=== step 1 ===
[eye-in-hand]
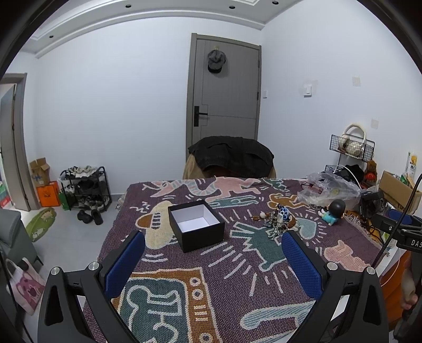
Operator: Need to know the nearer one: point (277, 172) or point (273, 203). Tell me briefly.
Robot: I'd say point (273, 203).
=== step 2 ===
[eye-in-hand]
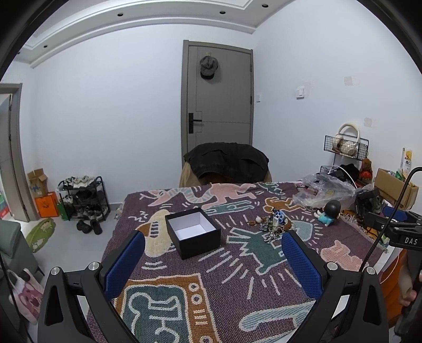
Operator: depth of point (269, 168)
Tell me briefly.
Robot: It's 1.68 metres away.
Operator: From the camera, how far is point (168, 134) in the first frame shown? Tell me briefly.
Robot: Approximately 1.72 metres.
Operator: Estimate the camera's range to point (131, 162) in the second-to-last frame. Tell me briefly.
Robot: I'd estimate 1.73 metres.
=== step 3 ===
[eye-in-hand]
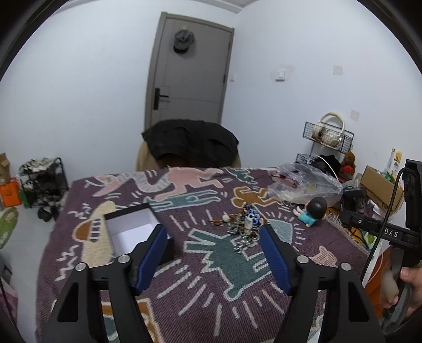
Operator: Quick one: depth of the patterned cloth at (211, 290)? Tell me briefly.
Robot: It's about 0.23 metres away.
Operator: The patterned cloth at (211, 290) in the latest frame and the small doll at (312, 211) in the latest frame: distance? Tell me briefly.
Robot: Looks like 0.33 metres.
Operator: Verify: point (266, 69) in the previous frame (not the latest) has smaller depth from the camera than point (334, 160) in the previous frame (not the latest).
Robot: No
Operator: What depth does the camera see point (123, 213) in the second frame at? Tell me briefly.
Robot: It's about 0.49 metres away.
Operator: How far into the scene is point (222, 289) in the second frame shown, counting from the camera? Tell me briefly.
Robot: It's roughly 0.27 metres from the lens.
